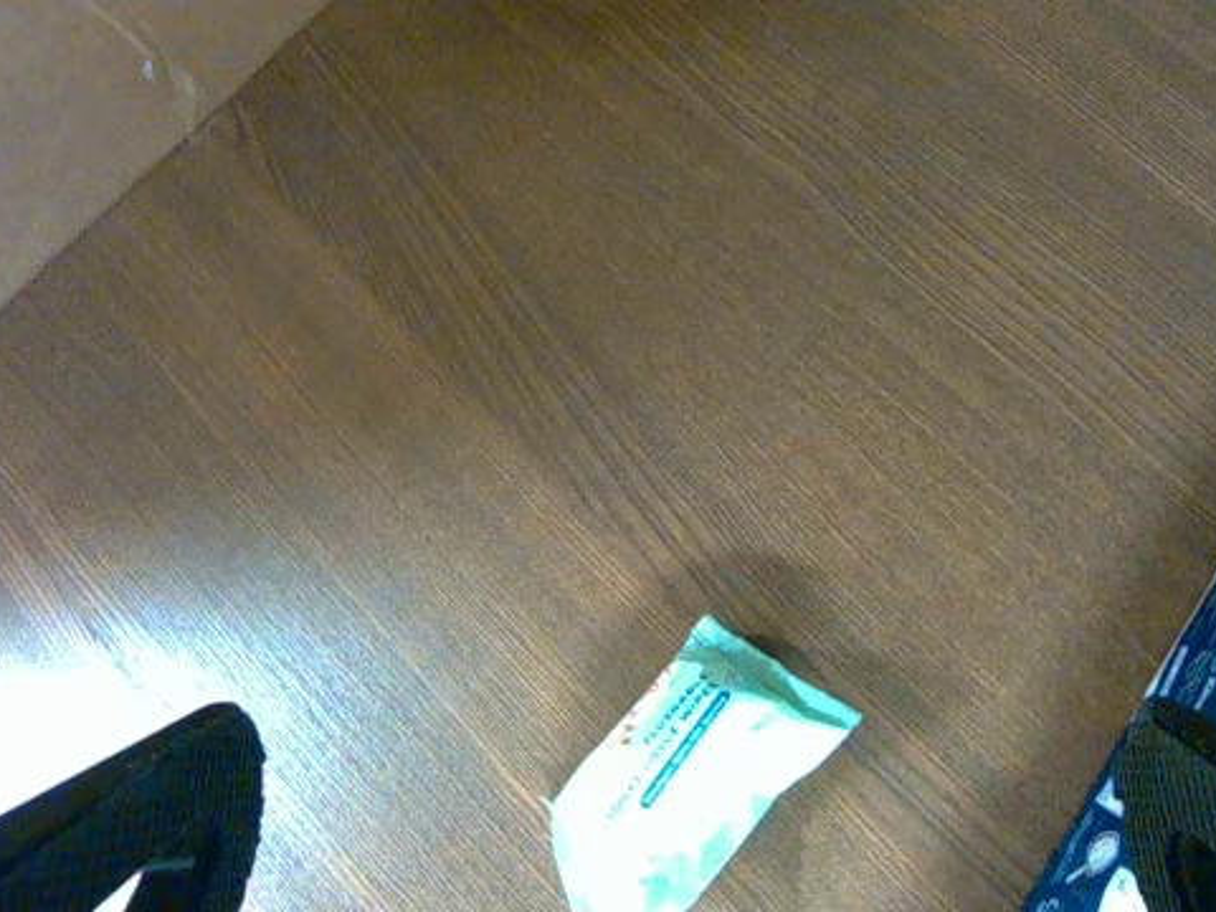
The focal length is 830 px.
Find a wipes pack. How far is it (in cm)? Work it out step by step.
Location: (728, 730)
Edges: (617, 729), (744, 834)
Size in the image = sqrt((744 - 617)^2 + (834 - 729)^2) = 165 px
True size ≈ 5.9 cm
Depth = focal length * true size / size in the image = 830 * 5.9 / 165 = 29.7 cm
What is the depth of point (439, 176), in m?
0.40
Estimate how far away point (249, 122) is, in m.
0.42
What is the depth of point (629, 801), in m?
0.29
